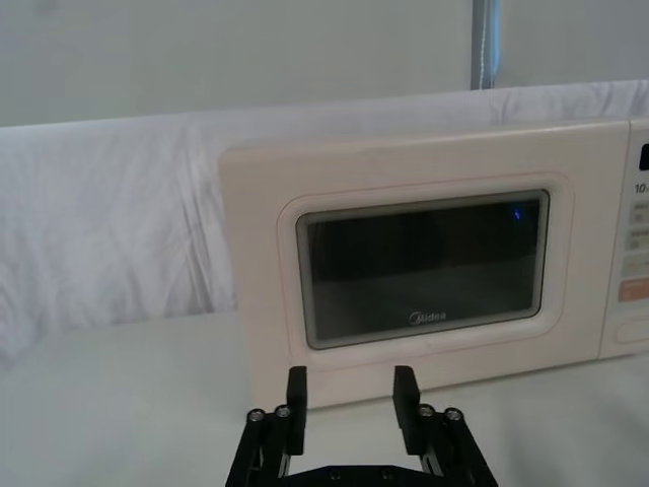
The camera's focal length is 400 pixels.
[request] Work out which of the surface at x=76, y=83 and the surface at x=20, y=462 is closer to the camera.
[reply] The surface at x=20, y=462.
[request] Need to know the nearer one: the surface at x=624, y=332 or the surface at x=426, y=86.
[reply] The surface at x=624, y=332.
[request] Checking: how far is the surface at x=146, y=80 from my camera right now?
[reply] ~816 millimeters.
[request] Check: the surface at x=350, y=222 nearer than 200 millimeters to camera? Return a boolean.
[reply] False
